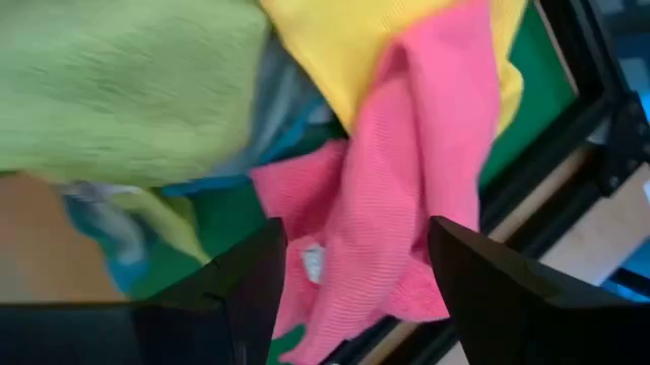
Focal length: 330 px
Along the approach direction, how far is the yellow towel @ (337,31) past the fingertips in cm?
9.4
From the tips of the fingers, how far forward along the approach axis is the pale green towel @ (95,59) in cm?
1.6
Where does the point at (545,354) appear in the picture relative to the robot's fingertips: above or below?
below
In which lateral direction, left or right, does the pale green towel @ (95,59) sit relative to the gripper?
left
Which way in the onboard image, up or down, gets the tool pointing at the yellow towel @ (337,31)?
up
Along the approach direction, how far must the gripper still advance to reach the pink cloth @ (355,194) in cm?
6.1
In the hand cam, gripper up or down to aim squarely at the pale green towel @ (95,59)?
up
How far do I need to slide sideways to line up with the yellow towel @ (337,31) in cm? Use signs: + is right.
-0.4
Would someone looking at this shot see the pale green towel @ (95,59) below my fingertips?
no
